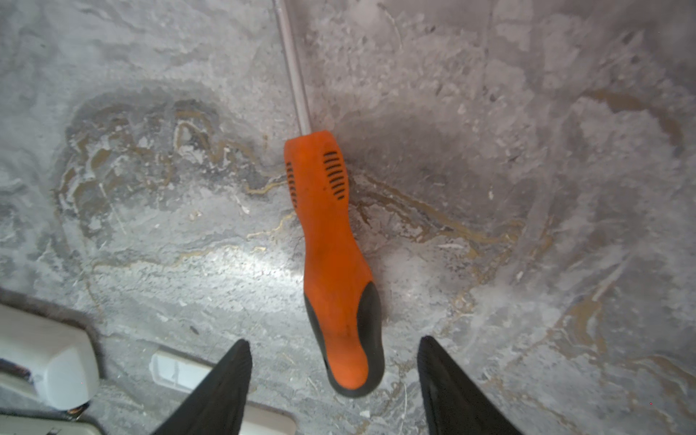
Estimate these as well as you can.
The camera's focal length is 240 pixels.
Query: how far r the fingers from the screwdriver located at 331,234
Give it in centimeters. No need to be exact.
Result: Approximately 4 cm.
